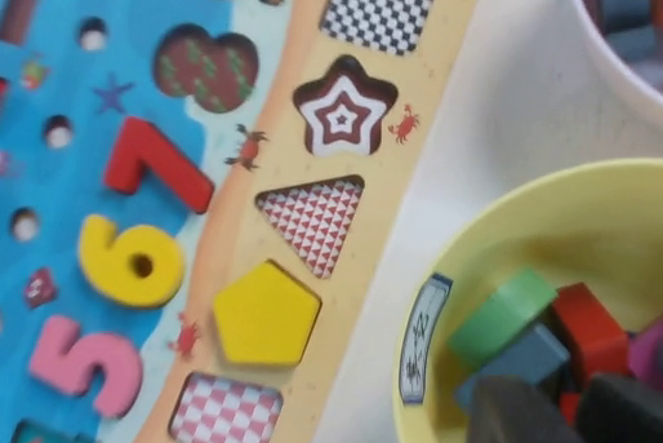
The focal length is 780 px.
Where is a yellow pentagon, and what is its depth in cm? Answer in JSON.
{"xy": [265, 317], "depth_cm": 25.7}
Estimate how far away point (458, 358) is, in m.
0.239
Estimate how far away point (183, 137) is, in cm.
27.8
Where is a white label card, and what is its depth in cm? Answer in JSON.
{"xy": [425, 340], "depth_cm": 22.7}
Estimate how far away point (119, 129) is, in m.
0.284
